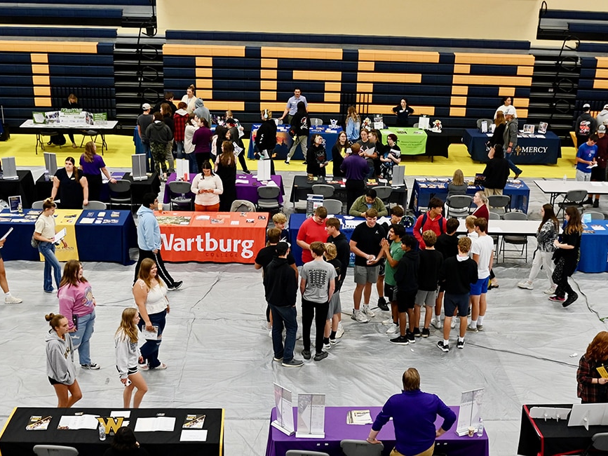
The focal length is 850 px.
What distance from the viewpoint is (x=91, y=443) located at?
6358 mm

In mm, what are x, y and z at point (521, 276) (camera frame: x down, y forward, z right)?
(660, 11638, 2989)

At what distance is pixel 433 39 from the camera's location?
20.6 metres

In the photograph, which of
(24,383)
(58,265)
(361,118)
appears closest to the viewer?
(24,383)

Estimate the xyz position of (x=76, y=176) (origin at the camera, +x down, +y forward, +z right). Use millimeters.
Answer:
(-737, 12338, -3254)

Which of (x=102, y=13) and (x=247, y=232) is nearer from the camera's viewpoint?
(x=247, y=232)

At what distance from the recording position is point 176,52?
784 inches

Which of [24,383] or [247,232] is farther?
[247,232]

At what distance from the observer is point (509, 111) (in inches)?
712

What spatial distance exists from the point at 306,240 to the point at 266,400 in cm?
224

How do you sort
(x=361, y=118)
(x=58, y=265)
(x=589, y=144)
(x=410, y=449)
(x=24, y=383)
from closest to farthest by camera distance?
(x=410, y=449), (x=24, y=383), (x=58, y=265), (x=589, y=144), (x=361, y=118)

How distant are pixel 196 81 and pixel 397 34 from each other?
5002 millimetres

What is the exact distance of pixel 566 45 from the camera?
21486mm

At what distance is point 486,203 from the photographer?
10.8 metres

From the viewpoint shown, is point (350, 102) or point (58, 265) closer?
point (58, 265)

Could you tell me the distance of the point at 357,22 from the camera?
2078 cm

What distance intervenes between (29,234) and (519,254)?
22.8 feet

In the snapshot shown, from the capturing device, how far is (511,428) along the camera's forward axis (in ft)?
25.7

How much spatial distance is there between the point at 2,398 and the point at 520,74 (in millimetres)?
15404

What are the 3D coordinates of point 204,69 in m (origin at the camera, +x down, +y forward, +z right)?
(-3.72, 20.09, -2.32)

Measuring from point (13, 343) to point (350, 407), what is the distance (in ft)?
14.0

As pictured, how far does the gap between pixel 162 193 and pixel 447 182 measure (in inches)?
199

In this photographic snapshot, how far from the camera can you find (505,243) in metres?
13.0
